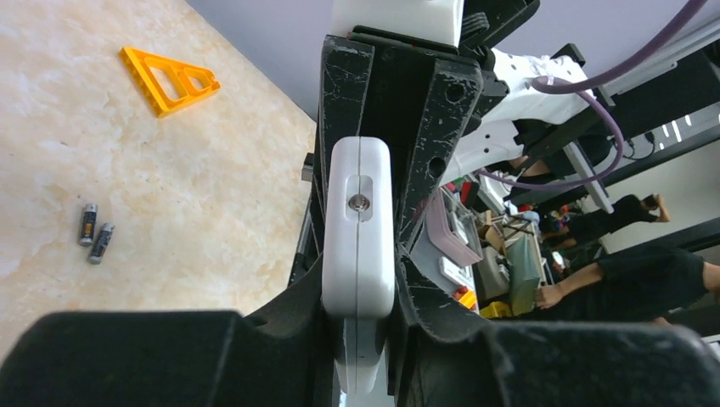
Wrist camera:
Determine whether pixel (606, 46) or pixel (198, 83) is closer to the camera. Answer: pixel (198, 83)
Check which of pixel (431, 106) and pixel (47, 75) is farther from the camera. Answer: pixel (47, 75)
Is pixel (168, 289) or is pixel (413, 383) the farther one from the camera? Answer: pixel (168, 289)
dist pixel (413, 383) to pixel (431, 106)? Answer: about 11.3 cm
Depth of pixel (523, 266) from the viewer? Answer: about 269.6 cm
